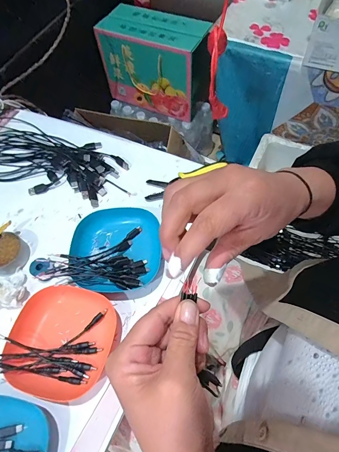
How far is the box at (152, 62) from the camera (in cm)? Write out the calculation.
Endpoints: (152, 10), (152, 111)
Real span ≈ 34.4 cm
Apparent span = 111 - 10 = 101 px
Focal length ≈ 280 px
Depth = focal length × real span / apparent span = 280 × 34.4 / 101 = 95.4 cm
